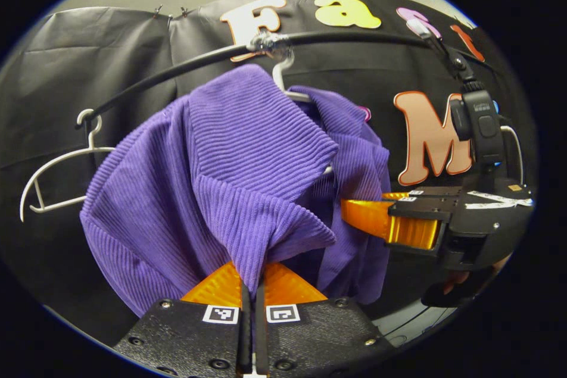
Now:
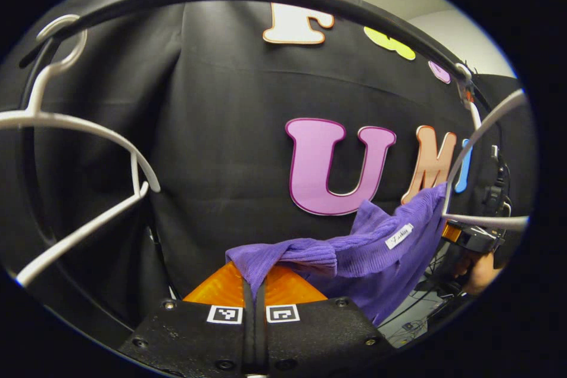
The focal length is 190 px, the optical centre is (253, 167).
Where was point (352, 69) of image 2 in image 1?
[308, 60]
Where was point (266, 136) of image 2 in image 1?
hidden
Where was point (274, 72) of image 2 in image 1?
hidden
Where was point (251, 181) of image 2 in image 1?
hidden
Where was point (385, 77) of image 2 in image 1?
[345, 54]
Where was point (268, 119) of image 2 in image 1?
hidden
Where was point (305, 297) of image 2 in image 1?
on the gripper
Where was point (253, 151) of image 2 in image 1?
hidden
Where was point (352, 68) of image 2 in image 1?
[307, 58]
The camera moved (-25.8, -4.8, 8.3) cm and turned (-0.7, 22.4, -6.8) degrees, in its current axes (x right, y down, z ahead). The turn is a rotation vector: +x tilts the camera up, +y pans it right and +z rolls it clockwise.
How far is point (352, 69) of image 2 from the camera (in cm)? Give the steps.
Match in image 1: (308, 60)
Lens distortion: too large to triangulate
Depth by eye: about 40.6 cm
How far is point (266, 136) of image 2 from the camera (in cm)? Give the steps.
Match in image 1: hidden, so can't triangulate
Depth by eye: about 43.3 cm
